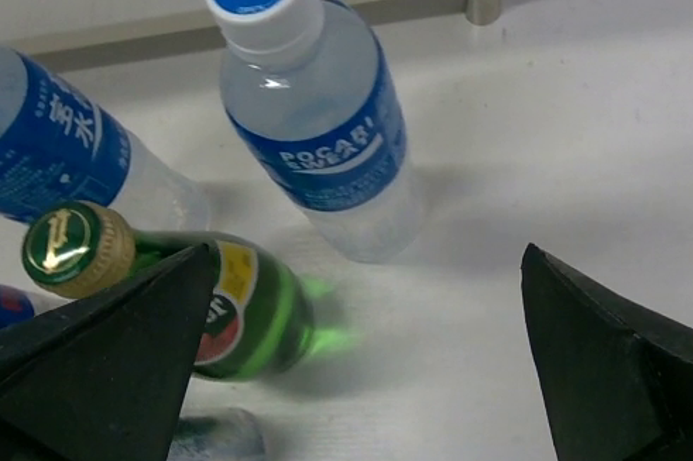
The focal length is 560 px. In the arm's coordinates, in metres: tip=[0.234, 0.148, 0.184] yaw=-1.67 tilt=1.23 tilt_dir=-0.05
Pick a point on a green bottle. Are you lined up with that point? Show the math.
Green bottle: pixel (79, 250)
Going straight down, the gripper lands at: (426, 334)
Error right in the image ≈ -0.083 m
Error up in the image ≈ 0.005 m
Image right, in the arm's axes = (cos(yaw), sin(yaw)) = (cos(-1.67), sin(-1.67)) = (-0.099, -0.995)
Image up, in the arm's axes = (-sin(yaw), cos(yaw)) = (0.995, -0.099)
Move = error right * image right + error up * image up = -0.083 * (-0.099, -0.995) + 0.005 * (0.995, -0.099) = (0.013, 0.082) m
Goal = tip + move = (0.234, 0.148) + (0.013, 0.082) = (0.247, 0.230) m
Length of the move = sqrt(0.013^2 + 0.082^2) = 0.083 m
Lined up (within 0.02 m)? 0.083 >= 0.02, so no
